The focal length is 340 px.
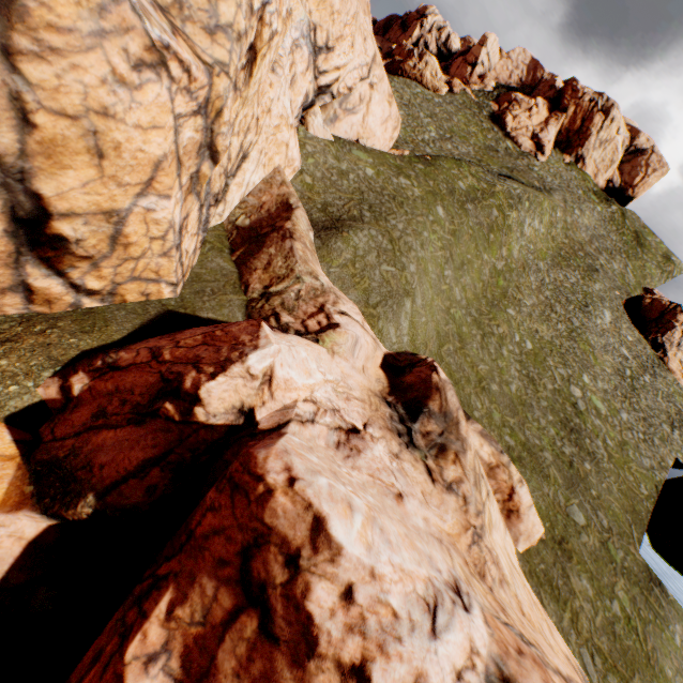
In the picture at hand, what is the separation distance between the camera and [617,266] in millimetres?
53293

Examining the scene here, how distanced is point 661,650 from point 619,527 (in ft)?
20.3

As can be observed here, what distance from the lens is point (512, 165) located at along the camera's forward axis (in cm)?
5498

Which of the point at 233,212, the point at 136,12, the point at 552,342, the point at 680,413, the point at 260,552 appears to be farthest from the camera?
the point at 680,413

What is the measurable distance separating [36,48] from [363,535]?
12.1 m

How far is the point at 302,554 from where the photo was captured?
6.58 m

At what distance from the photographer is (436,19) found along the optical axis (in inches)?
2740

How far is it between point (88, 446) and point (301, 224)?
14.4 meters

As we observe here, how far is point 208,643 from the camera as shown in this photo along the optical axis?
654cm

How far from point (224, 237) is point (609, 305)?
47.9m

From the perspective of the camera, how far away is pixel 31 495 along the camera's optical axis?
8.29m

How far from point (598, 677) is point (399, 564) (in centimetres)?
1577

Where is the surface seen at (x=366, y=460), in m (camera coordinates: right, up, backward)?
(0.87, -4.15, -11.88)

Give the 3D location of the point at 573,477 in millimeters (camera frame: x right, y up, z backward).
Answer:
(15832, -9335, -23405)

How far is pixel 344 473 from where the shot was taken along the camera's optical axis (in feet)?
34.0

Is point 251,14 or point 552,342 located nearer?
point 251,14

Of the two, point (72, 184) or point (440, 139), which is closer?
point (72, 184)

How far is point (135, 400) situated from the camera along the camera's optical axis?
10.1m

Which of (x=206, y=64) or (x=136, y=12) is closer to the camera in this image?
(x=136, y=12)

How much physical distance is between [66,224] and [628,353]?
5245cm

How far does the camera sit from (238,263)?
57.3ft

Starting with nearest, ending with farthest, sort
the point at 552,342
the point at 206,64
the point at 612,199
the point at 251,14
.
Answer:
the point at 206,64 → the point at 251,14 → the point at 552,342 → the point at 612,199

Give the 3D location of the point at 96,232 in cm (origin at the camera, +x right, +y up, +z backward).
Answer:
(-771, 342, -1080)
